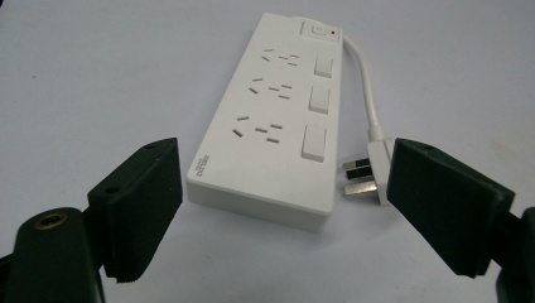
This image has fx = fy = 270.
Query: Comparing the power strip with the power switch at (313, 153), is it an error to call the power strip the smaller one? Answer in JSON.
Result: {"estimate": "yes"}
Query: If the power switch and the power strip were each laid flat in a case, which would need the shorter case, the power strip or the power switch? Answer in JSON.
Result: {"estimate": "the power switch"}
Query: So that the arms' paths don't cross, which object should the right-hand arm in the image handle, the power strip or the plug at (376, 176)? Answer in JSON.
Result: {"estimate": "the plug"}
Query: Which of the image's two halves, left or right, should you print if you want the plug in the print? Answer in JSON.
Result: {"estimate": "right"}
